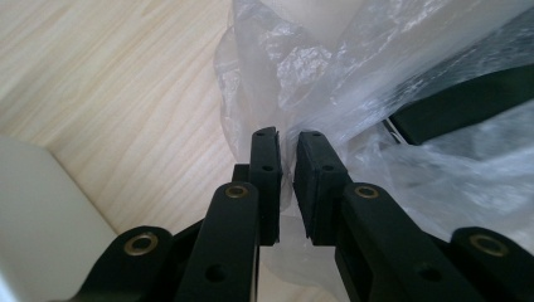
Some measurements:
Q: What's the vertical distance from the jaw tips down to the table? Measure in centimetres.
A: 4.5
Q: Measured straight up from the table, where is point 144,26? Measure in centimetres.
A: 0.0
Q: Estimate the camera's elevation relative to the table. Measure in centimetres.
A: 15.5
